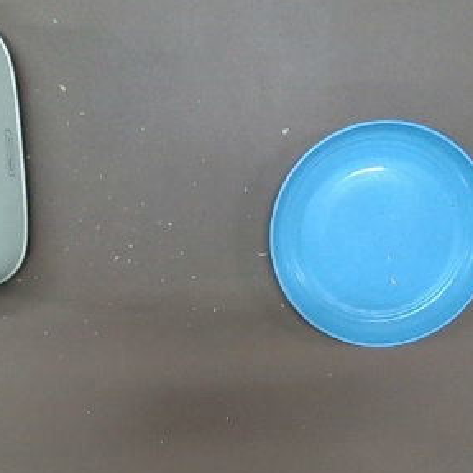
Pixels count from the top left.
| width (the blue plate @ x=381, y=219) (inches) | 7.8 |
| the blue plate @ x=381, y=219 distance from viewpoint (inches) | 22.4 |
